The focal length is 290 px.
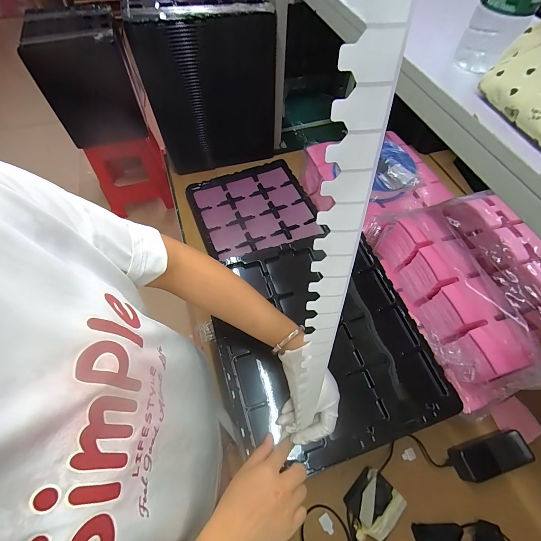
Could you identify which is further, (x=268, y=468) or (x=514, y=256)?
(x=514, y=256)

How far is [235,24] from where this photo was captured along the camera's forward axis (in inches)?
25.82

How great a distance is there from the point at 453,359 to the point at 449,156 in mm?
757

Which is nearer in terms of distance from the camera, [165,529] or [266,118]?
[165,529]

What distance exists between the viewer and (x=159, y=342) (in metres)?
0.33

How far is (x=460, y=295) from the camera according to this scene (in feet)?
1.61

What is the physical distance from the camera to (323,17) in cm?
56.4

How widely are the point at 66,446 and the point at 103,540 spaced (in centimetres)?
7.1

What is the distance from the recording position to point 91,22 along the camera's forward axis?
3.631 ft

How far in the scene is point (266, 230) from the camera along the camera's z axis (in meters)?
0.80

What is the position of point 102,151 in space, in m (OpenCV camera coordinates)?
(-0.809, -0.573, 1.375)

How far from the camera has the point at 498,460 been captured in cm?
51.6

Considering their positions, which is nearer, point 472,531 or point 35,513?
point 35,513

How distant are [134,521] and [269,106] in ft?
2.96

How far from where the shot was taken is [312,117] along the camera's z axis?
1.00 m

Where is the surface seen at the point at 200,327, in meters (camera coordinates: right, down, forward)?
(-0.164, 0.132, 0.669)

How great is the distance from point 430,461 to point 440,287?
1.099 ft

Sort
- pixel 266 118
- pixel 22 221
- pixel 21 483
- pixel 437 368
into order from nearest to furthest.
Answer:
pixel 21 483, pixel 22 221, pixel 437 368, pixel 266 118

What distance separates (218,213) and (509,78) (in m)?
0.66

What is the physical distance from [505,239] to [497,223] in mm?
39

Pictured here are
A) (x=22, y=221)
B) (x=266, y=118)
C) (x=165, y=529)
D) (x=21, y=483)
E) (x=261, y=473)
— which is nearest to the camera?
(x=21, y=483)

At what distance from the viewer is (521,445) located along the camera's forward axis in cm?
52.4

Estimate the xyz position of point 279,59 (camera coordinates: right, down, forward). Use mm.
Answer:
(25, -566, 765)
